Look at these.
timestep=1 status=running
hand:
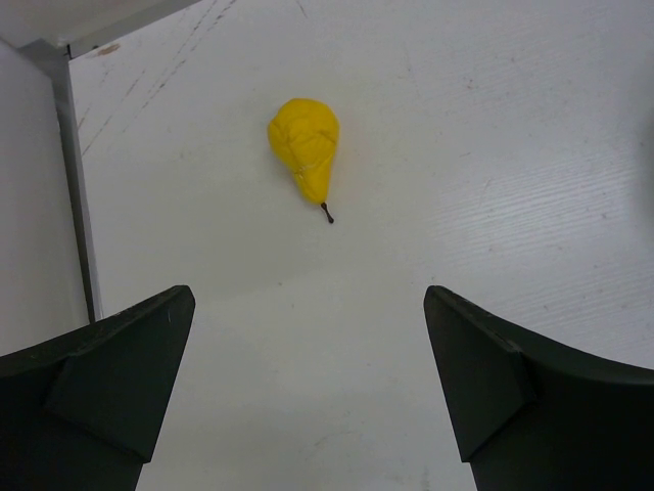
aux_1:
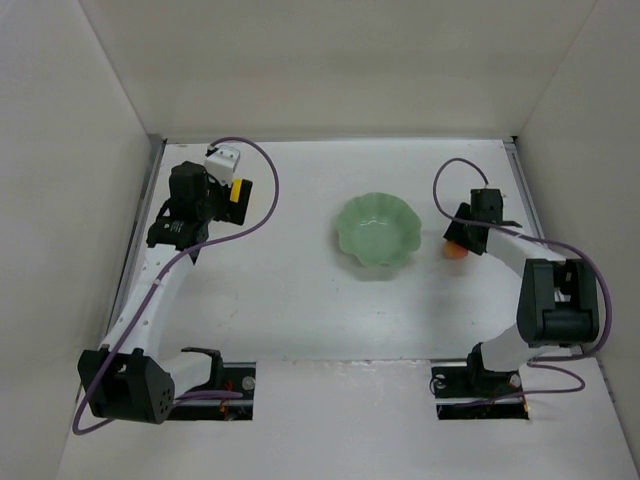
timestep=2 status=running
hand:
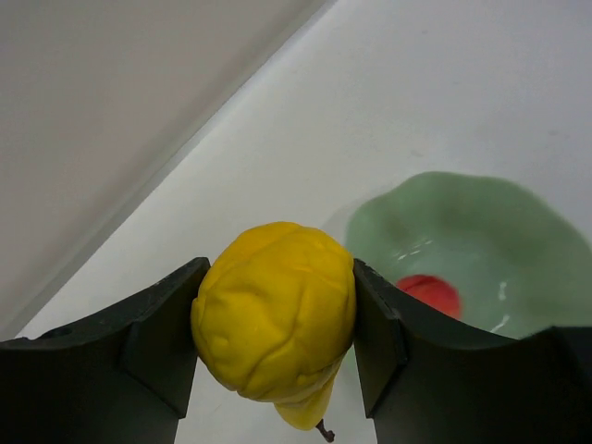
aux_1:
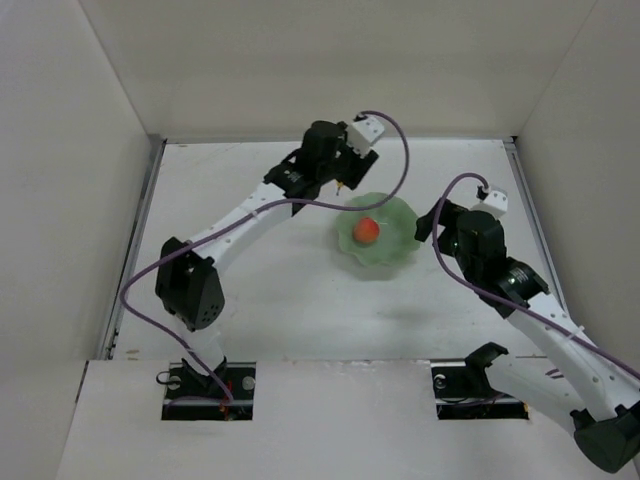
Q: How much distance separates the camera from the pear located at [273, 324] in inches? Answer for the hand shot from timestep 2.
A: 4.1 inches
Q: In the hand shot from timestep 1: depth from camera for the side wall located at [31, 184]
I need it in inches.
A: 18.6 inches
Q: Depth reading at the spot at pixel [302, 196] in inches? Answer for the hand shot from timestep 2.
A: 17.4 inches
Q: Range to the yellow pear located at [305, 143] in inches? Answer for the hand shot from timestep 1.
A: 13.4 inches
